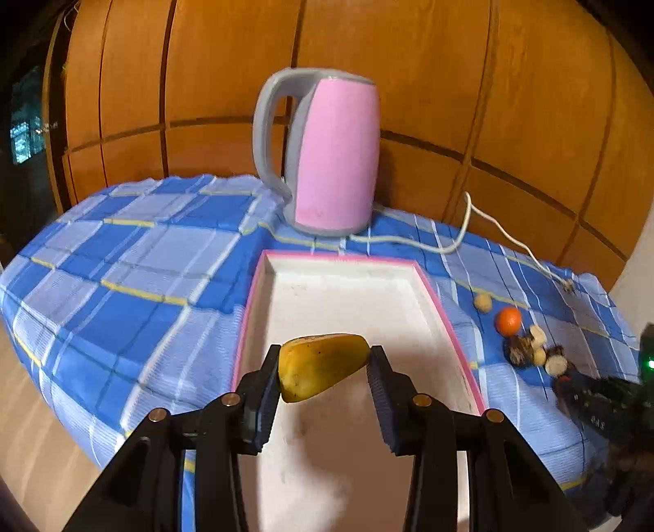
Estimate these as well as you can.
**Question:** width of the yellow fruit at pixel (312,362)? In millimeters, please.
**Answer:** 23 mm.

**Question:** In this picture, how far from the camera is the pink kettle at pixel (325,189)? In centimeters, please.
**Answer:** 32.4 cm.

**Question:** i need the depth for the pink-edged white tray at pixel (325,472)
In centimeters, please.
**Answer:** 13.8 cm.

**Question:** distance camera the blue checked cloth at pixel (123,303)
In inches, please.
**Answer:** 9.0 in.

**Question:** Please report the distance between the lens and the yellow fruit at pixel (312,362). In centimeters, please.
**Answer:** 9.5 cm.

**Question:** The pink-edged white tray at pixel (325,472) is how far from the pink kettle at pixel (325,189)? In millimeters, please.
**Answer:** 318 mm.

